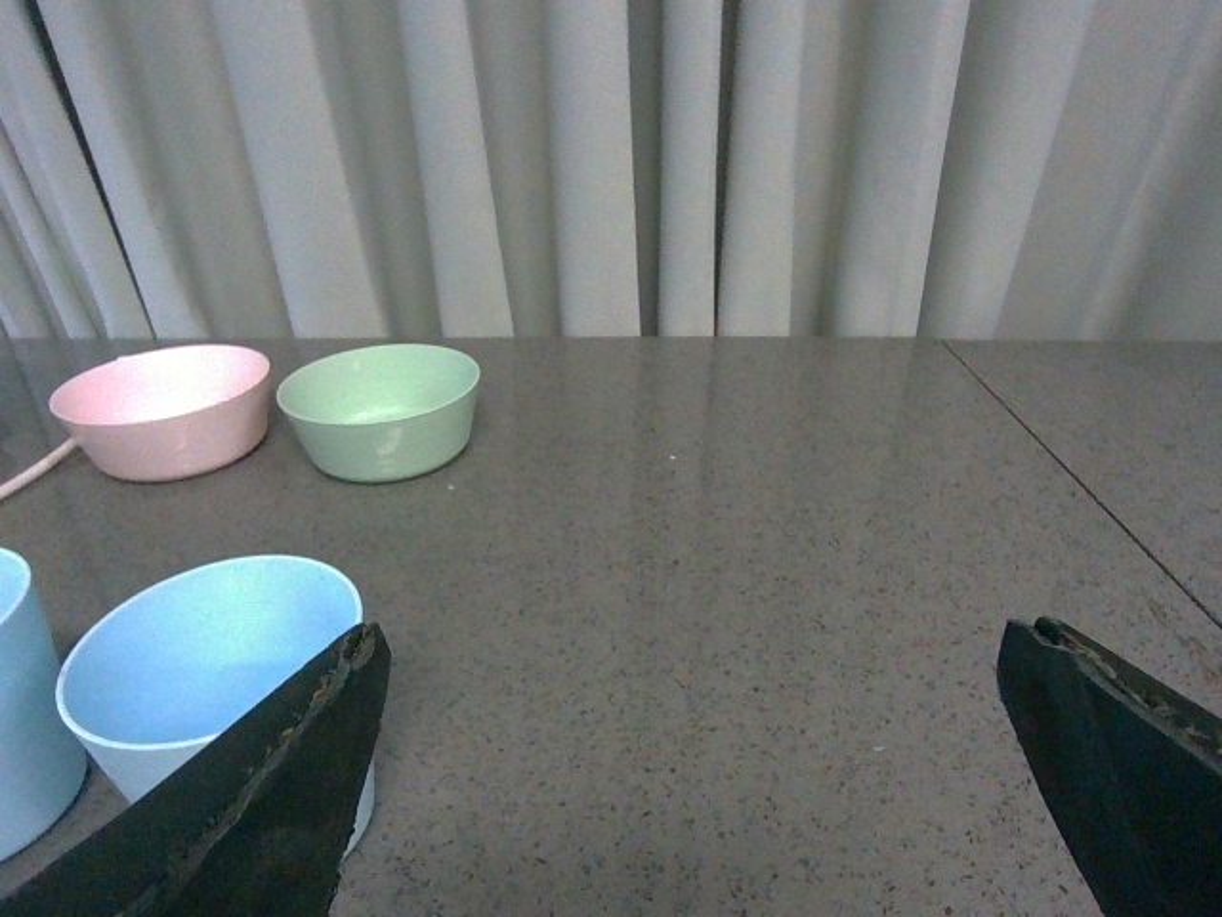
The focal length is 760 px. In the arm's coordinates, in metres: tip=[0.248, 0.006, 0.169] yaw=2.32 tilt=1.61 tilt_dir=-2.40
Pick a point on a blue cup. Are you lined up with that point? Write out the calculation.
Blue cup: pixel (41, 753)
Spot straight below the gripper: below the image
Error right in the image ≈ -0.190 m
Error up in the image ≈ 0.088 m
Image right, in the arm's axes = (cos(yaw), sin(yaw)) = (cos(2.32), sin(2.32)) = (-0.681, 0.732)
Image up, in the arm's axes = (-sin(yaw), cos(yaw)) = (-0.732, -0.681)
Move = error right * image right + error up * image up = -0.190 * (-0.681, 0.732) + 0.088 * (-0.732, -0.681) = (0.065, -0.199) m
Target = tip + move = (0.248, 0.006) + (0.065, -0.199) = (0.313, -0.193) m
Distance to move = sqrt(0.065^2 + (-0.199)^2) = 0.209 m
Lined up (within 0.02 m)? 0.209 >= 0.02, so no
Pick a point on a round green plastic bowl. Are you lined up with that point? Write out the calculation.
Round green plastic bowl: pixel (417, 419)
Spot straight below the gripper: below the image
Error right in the image ≈ -0.115 m
Error up in the image ≈ 0.293 m
Image right, in the arm's axes = (cos(yaw), sin(yaw)) = (cos(2.32), sin(2.32)) = (-0.681, 0.732)
Image up, in the arm's axes = (-sin(yaw), cos(yaw)) = (-0.732, -0.681)
Move = error right * image right + error up * image up = -0.115 * (-0.681, 0.732) + 0.293 * (-0.732, -0.681) = (-0.136, -0.284) m
Target = tip + move = (0.248, 0.006) + (-0.136, -0.284) = (0.112, -0.278) m
Distance to move = sqrt((-0.136)^2 + (-0.284)^2) = 0.315 m
Lined up (within 0.02 m)? 0.315 >= 0.02, so no
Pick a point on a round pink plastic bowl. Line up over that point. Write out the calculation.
Round pink plastic bowl: pixel (138, 438)
Spot straight below the gripper: below the image
Error right in the image ≈ -0.266 m
Error up in the image ≈ 0.288 m
Image right, in the arm's axes = (cos(yaw), sin(yaw)) = (cos(2.32), sin(2.32)) = (-0.681, 0.732)
Image up, in the arm's axes = (-sin(yaw), cos(yaw)) = (-0.732, -0.681)
Move = error right * image right + error up * image up = -0.266 * (-0.681, 0.732) + 0.288 * (-0.732, -0.681) = (-0.030, -0.391) m
Target = tip + move = (0.248, 0.006) + (-0.030, -0.391) = (0.218, -0.385) m
Distance to move = sqrt((-0.030)^2 + (-0.391)^2) = 0.392 m
Lined up already (within 0.02 m)? 0.392 >= 0.02, so no
